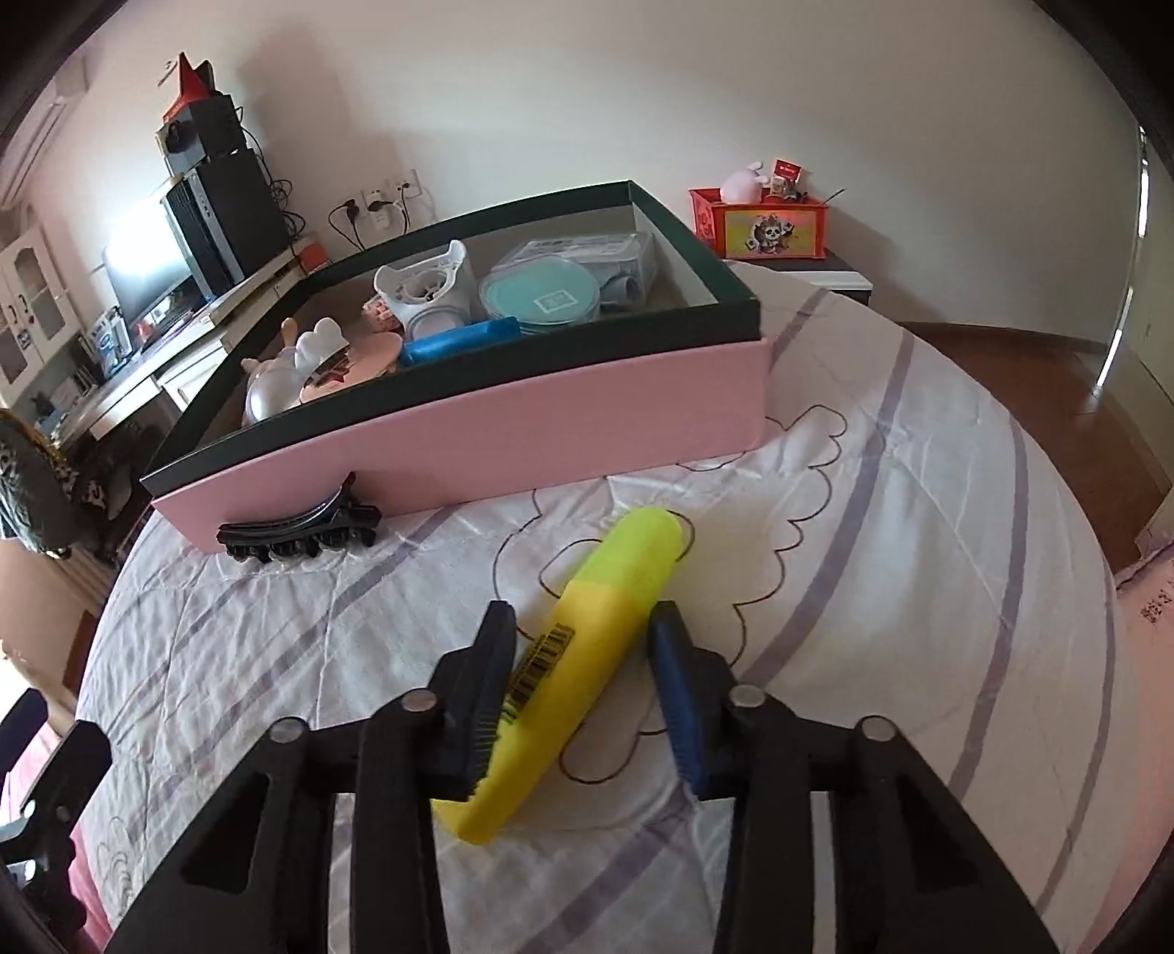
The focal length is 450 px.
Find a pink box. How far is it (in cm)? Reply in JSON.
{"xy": [515, 427], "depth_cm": 14.3}
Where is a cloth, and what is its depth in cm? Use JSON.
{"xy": [917, 588], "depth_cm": 10.6}
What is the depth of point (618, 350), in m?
0.13
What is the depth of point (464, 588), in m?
0.14
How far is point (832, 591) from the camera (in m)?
0.11
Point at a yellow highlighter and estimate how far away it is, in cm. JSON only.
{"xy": [580, 660], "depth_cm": 10.2}
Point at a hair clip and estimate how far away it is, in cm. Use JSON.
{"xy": [296, 531], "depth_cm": 15.8}
